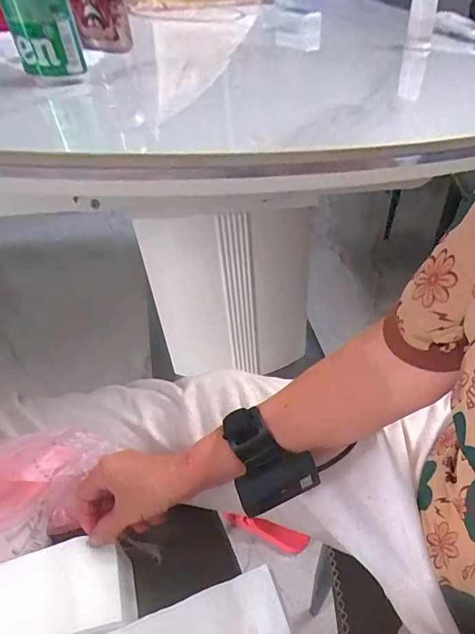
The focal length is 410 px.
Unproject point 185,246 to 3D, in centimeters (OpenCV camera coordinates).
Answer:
(-10.8, -13.6, 111.6)

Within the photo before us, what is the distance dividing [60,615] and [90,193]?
37.7cm

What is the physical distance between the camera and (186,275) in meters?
1.214

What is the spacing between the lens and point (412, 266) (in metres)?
1.969

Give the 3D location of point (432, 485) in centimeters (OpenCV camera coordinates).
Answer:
(16.1, 13.9, 29.4)

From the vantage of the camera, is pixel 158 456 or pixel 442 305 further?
pixel 158 456

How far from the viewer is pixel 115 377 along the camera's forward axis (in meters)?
1.417

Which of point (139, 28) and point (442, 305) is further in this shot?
point (139, 28)

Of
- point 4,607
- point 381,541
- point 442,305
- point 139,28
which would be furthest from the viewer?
point 139,28

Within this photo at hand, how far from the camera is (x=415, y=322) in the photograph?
279mm

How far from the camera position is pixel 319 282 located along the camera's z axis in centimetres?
197.3

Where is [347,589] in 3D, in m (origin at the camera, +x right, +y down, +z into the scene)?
(0.109, 0.278, 0.349)

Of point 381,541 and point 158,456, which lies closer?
point 381,541

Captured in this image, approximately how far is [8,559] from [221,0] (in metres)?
1.330

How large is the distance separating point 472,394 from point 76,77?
0.580 metres

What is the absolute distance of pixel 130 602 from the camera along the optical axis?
0.332m

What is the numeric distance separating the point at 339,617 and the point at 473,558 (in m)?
0.189

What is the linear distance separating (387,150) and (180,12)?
0.860 metres

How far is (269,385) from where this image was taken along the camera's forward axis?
0.441m

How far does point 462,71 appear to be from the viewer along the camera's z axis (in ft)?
3.158

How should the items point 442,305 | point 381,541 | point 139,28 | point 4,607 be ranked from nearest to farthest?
point 442,305 < point 381,541 < point 4,607 < point 139,28

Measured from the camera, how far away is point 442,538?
0.253m

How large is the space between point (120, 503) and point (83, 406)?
17.7cm
